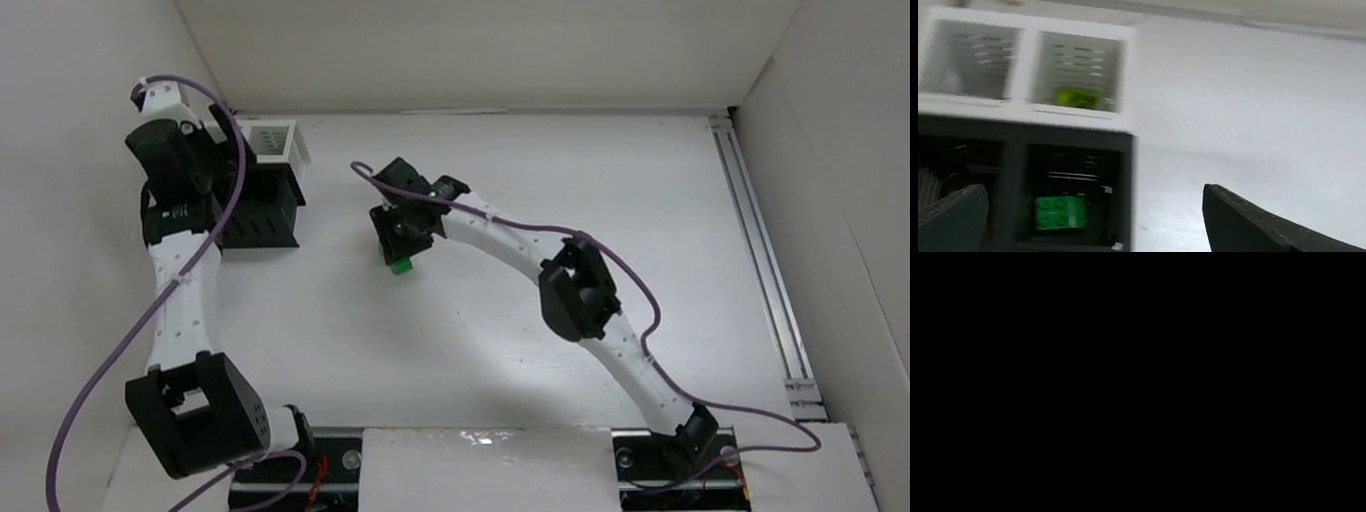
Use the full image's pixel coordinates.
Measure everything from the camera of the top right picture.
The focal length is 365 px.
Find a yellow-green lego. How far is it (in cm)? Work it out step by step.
Position in the image: (1077, 98)
Endpoints: (1055, 95), (1097, 101)
Span in pixels = sqrt((1097 - 1055)^2 + (101 - 95)^2) = 42 px
Physical span ≈ 4.7 cm
Depth = focal length * physical span / span in pixels = 365 * 4.7 / 42 = 40.8 cm
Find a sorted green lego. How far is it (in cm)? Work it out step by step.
Position in the image: (1059, 212)
Endpoints: (1060, 196), (1061, 229)
Span in pixels = sqrt((1061 - 1060)^2 + (229 - 196)^2) = 33 px
Physical span ≈ 3.1 cm
Depth = focal length * physical span / span in pixels = 365 * 3.1 / 33 = 34.3 cm
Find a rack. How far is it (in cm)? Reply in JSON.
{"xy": [1127, 194], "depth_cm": 27.5}
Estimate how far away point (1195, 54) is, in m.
0.491
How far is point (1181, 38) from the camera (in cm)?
49.7
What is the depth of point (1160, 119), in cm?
44.9
